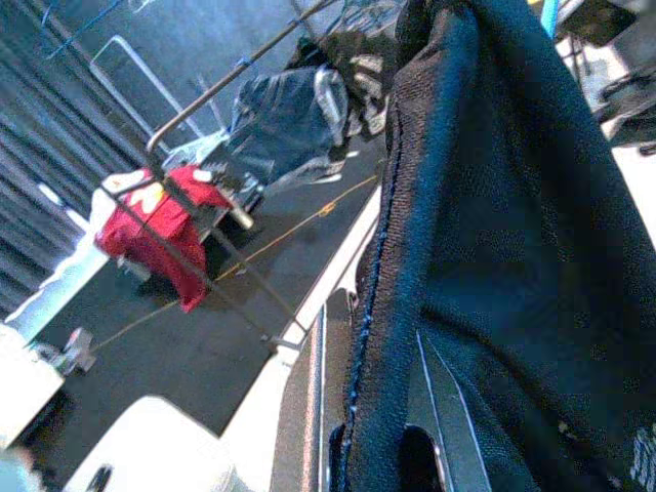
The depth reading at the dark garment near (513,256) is 10.9 cm.
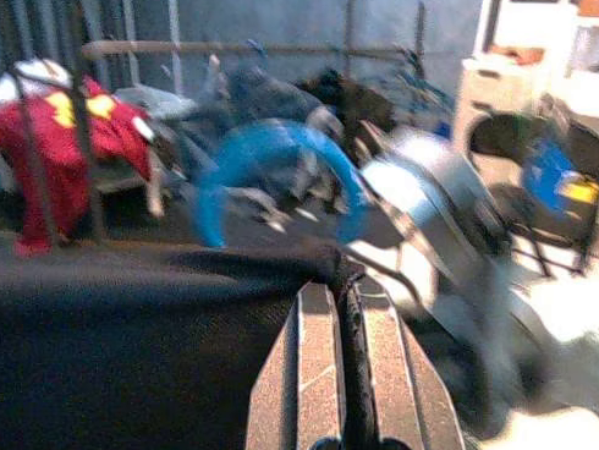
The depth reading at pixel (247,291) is 11.2 cm.
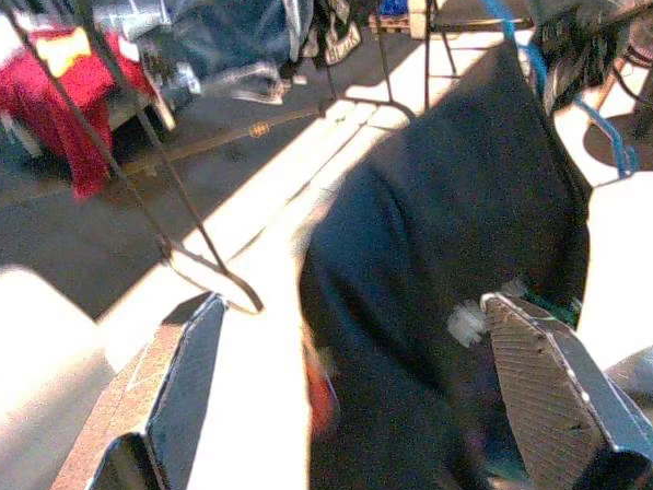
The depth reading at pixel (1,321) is 99.7 cm.
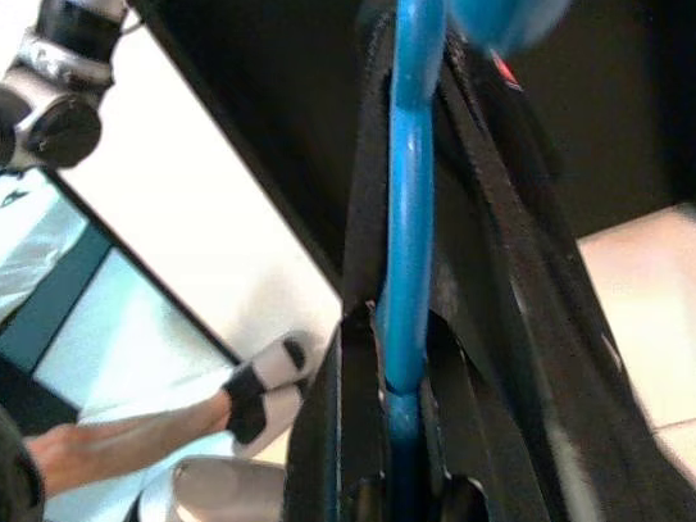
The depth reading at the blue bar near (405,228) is 6.9 cm.
